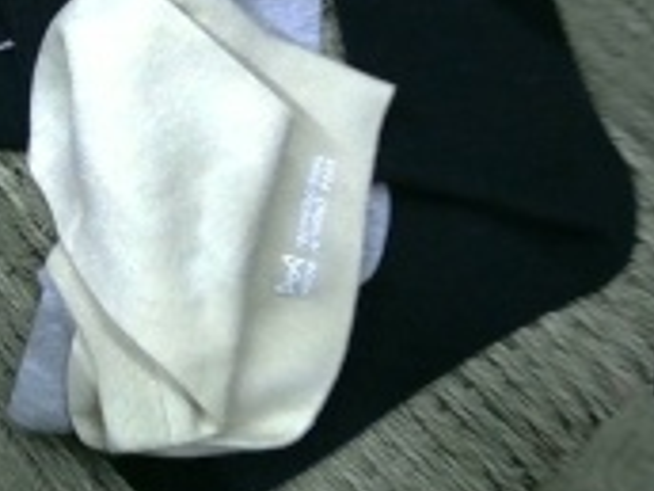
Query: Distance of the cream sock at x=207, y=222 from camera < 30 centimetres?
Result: Yes
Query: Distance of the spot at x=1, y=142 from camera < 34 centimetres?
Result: Yes
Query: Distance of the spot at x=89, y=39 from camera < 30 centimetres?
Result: Yes
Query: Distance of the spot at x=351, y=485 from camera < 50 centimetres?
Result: Yes
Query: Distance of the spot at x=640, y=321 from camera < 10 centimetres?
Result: No
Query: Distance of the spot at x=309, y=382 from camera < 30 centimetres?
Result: Yes
